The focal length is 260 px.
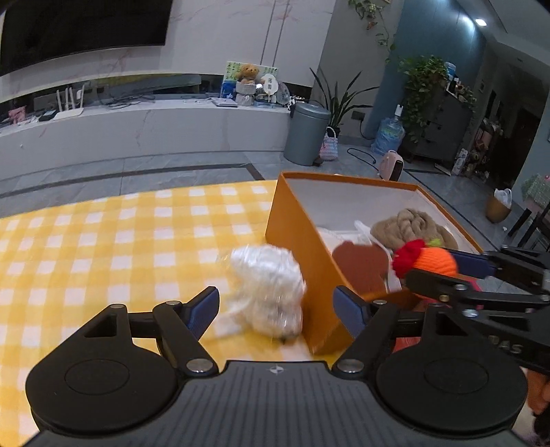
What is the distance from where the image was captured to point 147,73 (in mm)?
1239

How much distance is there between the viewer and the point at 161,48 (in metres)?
1.164

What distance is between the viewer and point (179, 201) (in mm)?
422

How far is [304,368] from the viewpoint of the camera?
60 millimetres

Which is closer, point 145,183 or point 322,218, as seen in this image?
point 322,218

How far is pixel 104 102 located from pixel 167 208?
4.578 ft

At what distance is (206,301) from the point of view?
11.6 centimetres

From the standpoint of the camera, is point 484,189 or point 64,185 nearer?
point 64,185

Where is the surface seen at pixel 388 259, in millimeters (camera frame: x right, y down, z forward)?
(141, 38, 299)

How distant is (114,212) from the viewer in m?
0.364

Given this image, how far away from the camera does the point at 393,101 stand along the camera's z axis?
7.112ft

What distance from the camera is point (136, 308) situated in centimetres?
25.2

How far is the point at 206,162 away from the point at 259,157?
369mm

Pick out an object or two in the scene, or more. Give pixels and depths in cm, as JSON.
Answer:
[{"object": "yellow-checked table", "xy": [103, 241], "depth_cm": 31.2}]

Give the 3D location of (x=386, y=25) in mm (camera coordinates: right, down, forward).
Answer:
(974, -1795, 1564)

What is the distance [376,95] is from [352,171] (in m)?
0.966

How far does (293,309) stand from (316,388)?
19.8 centimetres

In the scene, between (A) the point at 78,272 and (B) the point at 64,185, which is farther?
(B) the point at 64,185
